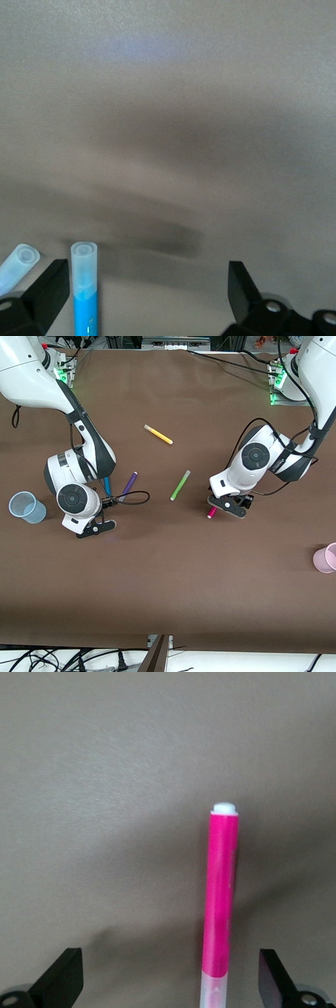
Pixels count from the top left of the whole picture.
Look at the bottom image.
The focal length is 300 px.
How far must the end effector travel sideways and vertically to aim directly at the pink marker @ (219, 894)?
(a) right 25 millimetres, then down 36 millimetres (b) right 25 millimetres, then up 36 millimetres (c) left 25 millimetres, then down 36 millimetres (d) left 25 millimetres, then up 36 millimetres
b

